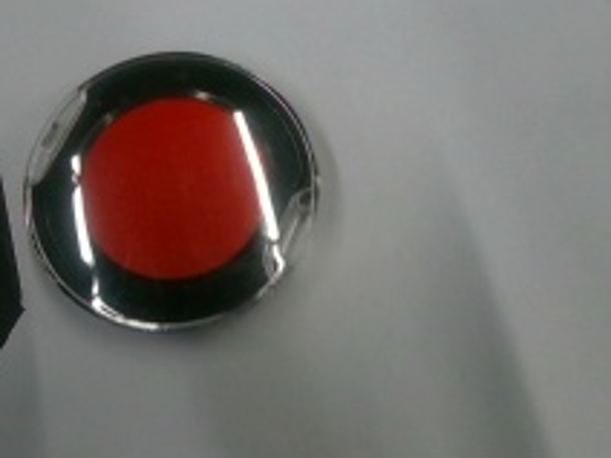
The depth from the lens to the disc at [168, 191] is 13 centimetres.
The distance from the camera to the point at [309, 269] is 13 centimetres.
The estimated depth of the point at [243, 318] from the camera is 13 centimetres.
